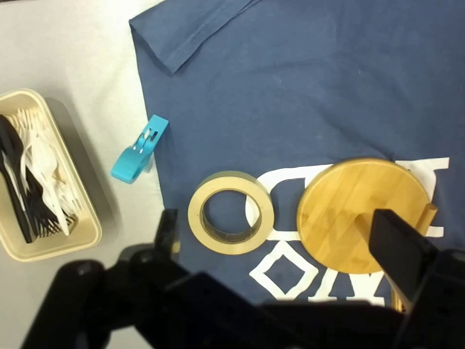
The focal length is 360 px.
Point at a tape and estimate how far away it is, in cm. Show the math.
Pixel: (196, 213)
Opposite edges: (188, 213), (273, 213)
Apparent size = 273 - 188 = 85 px
Real size ≈ 11.3 cm
Distance = focal length · real size / apparent size = 360 · 11.3 / 85 = 47.9 cm
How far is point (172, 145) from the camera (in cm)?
47.0
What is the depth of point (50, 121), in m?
0.429
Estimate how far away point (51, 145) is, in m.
0.475
